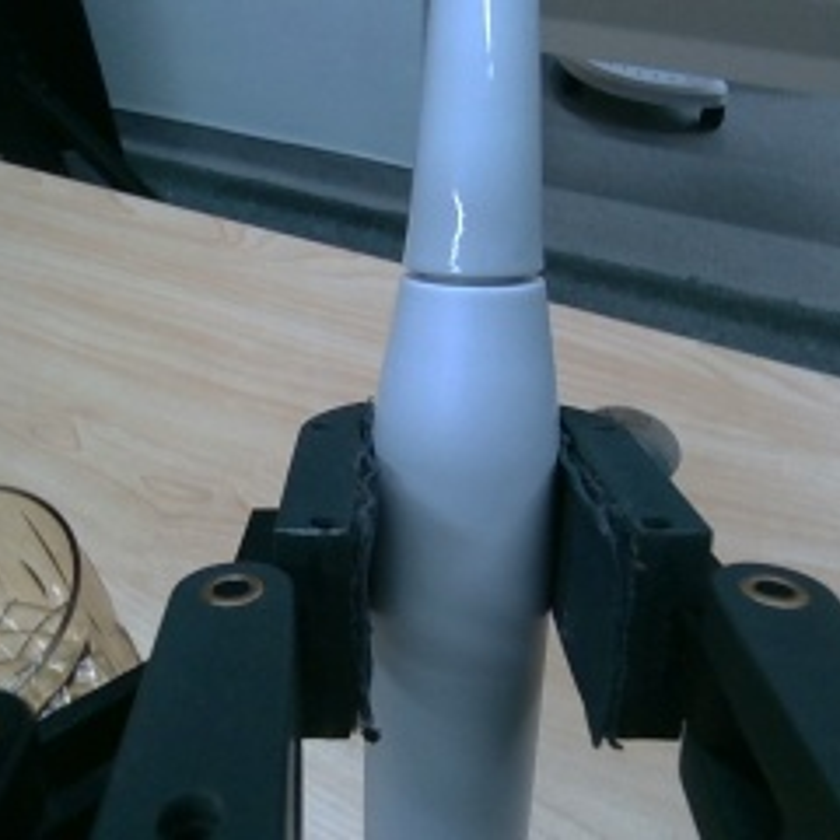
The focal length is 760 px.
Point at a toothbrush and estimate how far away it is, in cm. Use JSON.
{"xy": [463, 435], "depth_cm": 8.6}
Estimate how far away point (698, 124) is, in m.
1.68
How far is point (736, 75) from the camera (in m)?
1.15
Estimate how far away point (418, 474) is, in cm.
8.8
